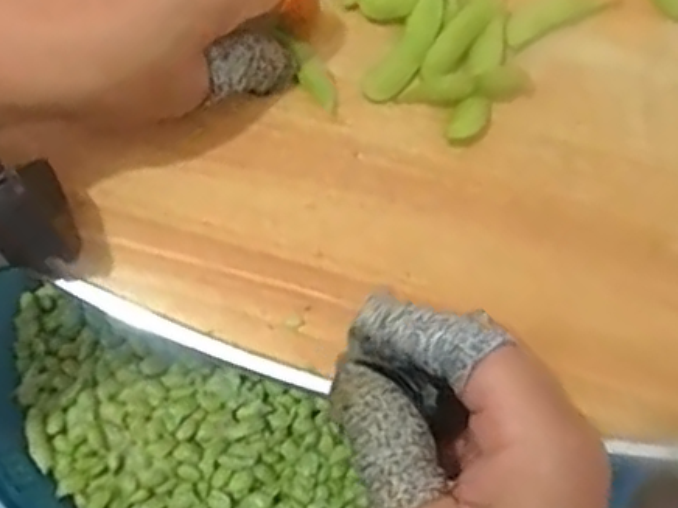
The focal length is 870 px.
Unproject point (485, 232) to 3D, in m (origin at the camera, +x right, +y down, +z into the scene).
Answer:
(0.055, -0.008, 0.327)

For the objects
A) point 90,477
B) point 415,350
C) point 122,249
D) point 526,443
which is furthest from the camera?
point 90,477

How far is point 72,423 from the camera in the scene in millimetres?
491

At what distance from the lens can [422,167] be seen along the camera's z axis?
332 mm

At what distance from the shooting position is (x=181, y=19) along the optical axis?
0.272 meters

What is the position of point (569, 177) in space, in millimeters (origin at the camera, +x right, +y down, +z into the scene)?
(89, -29, 333)

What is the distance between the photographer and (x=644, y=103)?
1.120ft

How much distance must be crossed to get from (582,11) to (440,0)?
61 mm

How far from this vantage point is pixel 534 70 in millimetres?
342

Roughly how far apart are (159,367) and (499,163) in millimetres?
264

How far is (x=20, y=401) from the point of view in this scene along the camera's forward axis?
0.500m

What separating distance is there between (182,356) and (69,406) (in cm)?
6.8

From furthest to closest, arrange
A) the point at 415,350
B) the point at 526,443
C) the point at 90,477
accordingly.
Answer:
the point at 90,477, the point at 415,350, the point at 526,443

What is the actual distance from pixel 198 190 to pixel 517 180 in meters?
0.121

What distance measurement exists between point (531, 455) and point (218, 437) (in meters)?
0.308

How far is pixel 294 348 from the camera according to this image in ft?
1.032

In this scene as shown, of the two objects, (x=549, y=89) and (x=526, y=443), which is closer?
(x=526, y=443)

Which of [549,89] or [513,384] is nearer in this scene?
[513,384]

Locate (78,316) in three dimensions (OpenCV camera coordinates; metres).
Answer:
(-0.158, 0.037, 0.533)

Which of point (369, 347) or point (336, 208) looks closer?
point (369, 347)

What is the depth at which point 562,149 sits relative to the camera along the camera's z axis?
336 millimetres

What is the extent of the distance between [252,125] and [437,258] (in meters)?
0.088

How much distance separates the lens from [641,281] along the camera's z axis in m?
0.320
